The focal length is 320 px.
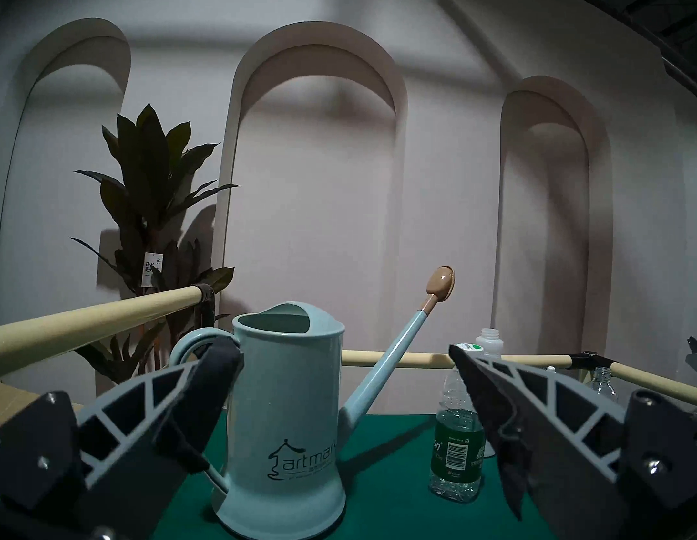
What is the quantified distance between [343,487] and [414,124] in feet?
4.803

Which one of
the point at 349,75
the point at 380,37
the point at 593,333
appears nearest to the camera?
the point at 380,37

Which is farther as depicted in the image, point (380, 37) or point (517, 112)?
point (517, 112)

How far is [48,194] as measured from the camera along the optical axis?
52.53 inches

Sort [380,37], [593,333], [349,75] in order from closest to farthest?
[380,37], [349,75], [593,333]

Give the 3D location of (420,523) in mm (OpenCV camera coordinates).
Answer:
(76, 271, 300)

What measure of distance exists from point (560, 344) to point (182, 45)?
256.3cm

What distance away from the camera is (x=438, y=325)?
1.448 m

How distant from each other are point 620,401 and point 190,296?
2.308 meters

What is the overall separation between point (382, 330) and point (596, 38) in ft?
7.683

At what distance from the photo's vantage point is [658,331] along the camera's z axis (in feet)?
5.415

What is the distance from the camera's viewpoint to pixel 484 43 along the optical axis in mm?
1480

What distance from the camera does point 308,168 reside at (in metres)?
1.541

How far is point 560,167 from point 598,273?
2.222 ft

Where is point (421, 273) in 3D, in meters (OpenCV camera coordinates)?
(0.337, 0.015, 1.434)

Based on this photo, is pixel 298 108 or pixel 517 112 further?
pixel 517 112

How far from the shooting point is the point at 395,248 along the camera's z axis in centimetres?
145.7

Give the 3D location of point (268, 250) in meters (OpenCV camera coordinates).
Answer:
(-0.390, -0.096, 1.519)

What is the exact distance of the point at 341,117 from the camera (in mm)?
1562

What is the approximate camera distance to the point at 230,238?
4.902 ft

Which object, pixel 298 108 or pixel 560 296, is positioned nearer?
pixel 298 108

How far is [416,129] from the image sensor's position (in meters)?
1.425

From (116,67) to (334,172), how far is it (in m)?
1.278
